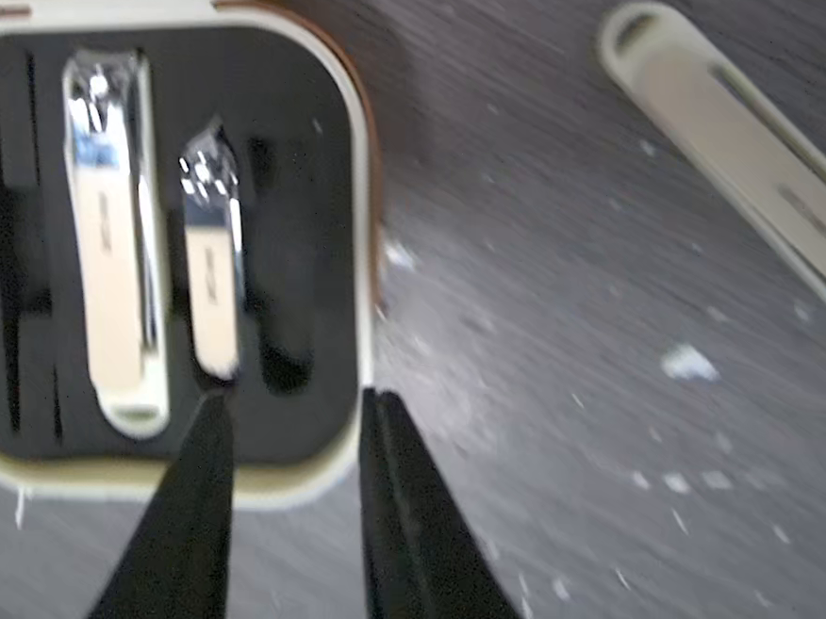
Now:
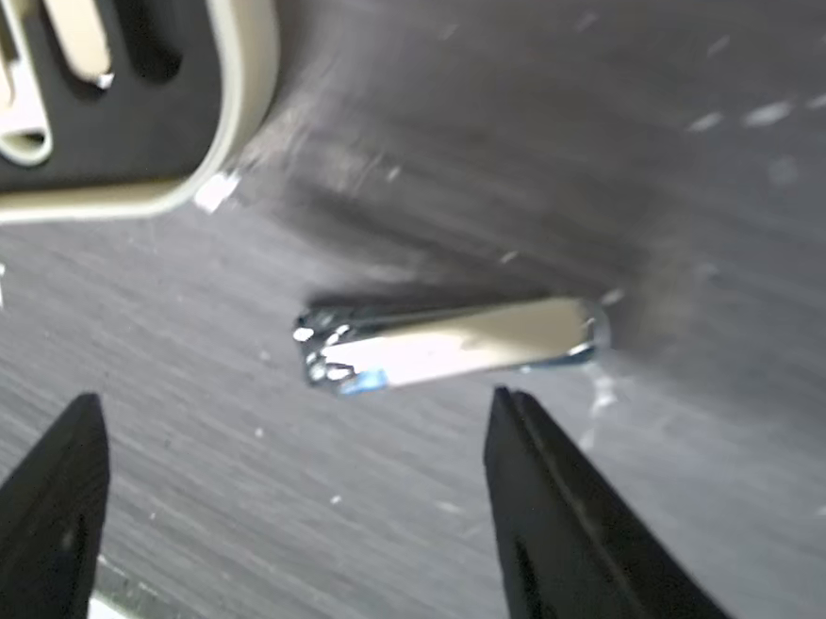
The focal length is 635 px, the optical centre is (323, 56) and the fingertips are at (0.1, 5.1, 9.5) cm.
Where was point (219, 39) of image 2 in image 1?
[360, 376]
